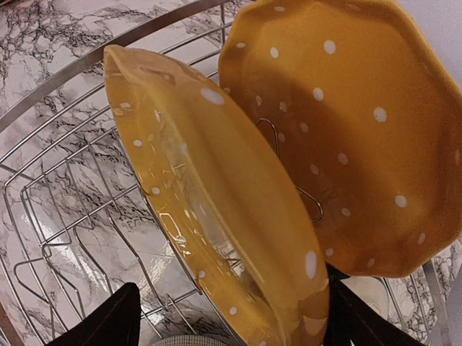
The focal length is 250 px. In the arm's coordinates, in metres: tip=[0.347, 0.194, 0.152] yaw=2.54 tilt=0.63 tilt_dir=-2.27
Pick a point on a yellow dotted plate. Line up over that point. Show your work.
Yellow dotted plate: at (362, 104)
Spot straight below the gripper: (216, 250)
Gap right in the image ≈ 0.070 m
Gap up in the image ≈ 0.088 m
Image right, in the arm's axes = (cos(yaw), sin(yaw)) = (cos(2.54), sin(2.54)) = (-0.824, 0.566)
Image up, in the arm's axes = (-sin(yaw), cos(yaw)) = (-0.566, -0.824)
Move = gap right × image right + gap up × image up = 0.070 × (-0.824, 0.566) + 0.088 × (-0.566, -0.824) = (-0.107, -0.033) m
Target = tip + move = (0.347, 0.194) + (-0.107, -0.033) = (0.240, 0.161) m
Distance to move = √((-0.107)² + (-0.033)²) = 0.112 m
Already lined up (within 0.02 m)? 0.112 ≥ 0.02, so no
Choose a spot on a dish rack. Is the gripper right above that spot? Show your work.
Dish rack: at (32, 178)
Spot straight below the gripper: (216, 250)
Gap right in the image ≈ -0.216 m
Gap up in the image ≈ 0.070 m
Image right, in the arm's axes = (cos(yaw), sin(yaw)) = (cos(2.54), sin(2.54)) = (-0.824, 0.566)
Image up, in the arm's axes = (-sin(yaw), cos(yaw)) = (-0.566, -0.824)
Move = gap right × image right + gap up × image up = -0.216 × (-0.824, 0.566) + 0.070 × (-0.566, -0.824) = (0.138, -0.180) m
Target = tip + move = (0.347, 0.194) + (0.138, -0.180) = (0.485, 0.014) m
Distance to move = √(0.138² + (-0.180)²) = 0.227 m
Lined up (within 0.02 m)? 0.227 ≥ 0.02, so no
